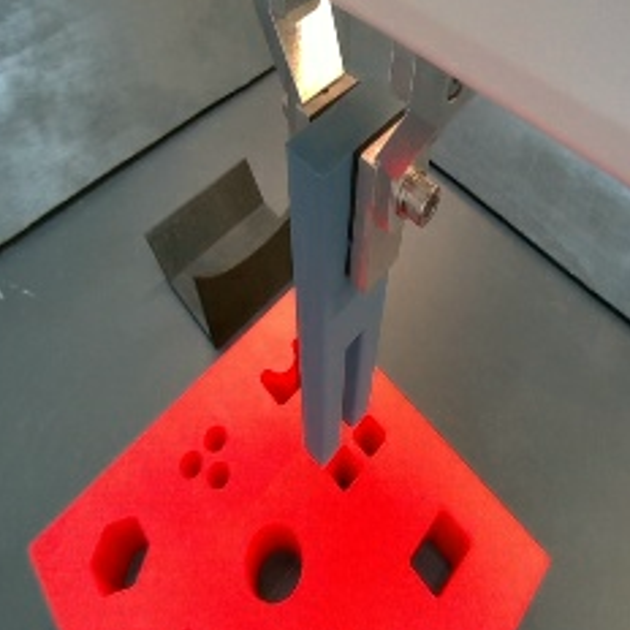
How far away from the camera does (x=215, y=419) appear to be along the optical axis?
29.4 centimetres

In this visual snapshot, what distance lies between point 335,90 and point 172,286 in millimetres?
312

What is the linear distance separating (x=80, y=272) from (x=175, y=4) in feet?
0.853

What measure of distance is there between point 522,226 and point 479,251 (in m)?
0.050

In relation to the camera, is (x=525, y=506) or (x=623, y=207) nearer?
(x=525, y=506)

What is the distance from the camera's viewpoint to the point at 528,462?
32.5 centimetres

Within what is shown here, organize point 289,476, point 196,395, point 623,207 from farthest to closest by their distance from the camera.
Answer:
point 623,207 > point 196,395 > point 289,476

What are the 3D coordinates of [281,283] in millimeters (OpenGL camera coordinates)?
(-32, 22, -405)

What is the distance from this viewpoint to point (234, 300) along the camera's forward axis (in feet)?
1.198

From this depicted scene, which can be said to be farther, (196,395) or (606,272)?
(606,272)

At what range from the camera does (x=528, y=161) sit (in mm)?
417

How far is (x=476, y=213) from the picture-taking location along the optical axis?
0.446 m

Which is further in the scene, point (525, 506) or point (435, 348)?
point (435, 348)

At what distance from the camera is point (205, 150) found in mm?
503

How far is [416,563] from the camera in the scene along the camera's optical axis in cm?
28.3

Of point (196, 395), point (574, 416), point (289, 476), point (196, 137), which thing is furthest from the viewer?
point (196, 137)

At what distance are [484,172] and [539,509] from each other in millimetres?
260

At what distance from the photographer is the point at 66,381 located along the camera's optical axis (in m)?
0.367

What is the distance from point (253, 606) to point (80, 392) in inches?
8.60

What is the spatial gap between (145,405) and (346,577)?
0.202 metres

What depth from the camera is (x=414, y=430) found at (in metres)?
0.286

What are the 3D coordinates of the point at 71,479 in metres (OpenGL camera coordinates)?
(-0.188, -0.096, -0.327)

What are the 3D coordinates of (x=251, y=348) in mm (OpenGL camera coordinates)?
(-47, -19, -318)
